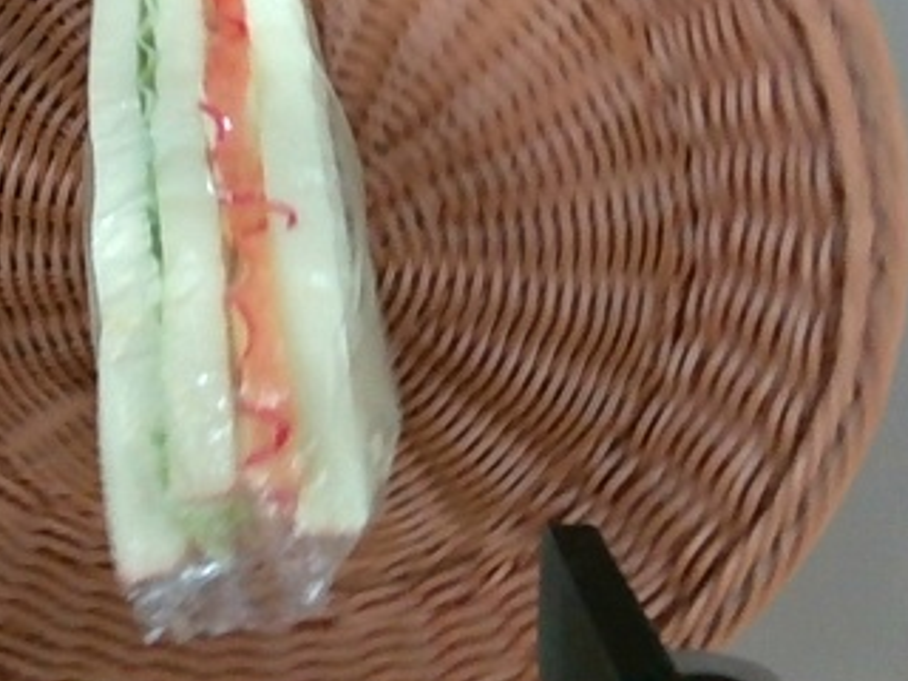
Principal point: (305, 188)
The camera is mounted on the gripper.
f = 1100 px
Question: Measured from the gripper fingertips, where does the sandwich sit? Use inches and the camera axes x right, y down, z forward, and give x, y, z.
Answer: (0.0, -1.5, 1.9)

